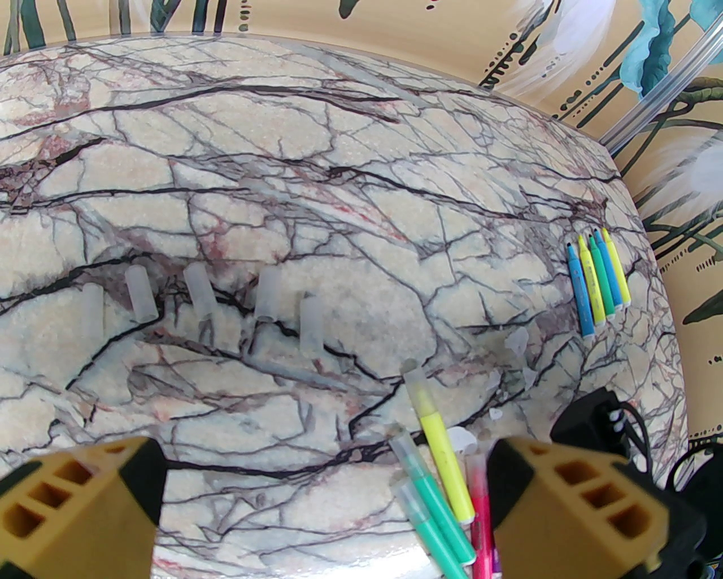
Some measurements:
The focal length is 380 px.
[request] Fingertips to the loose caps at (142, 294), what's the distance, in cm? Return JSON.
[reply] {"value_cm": 18.0}
